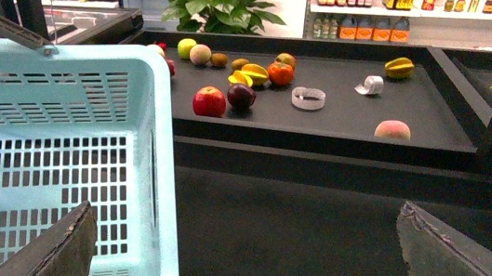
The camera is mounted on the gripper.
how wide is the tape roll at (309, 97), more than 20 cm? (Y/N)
N.
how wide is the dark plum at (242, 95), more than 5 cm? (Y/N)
Y.
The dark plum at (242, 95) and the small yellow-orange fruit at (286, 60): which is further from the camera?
small yellow-orange fruit
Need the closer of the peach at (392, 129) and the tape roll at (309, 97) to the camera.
peach
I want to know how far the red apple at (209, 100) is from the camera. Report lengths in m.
1.036
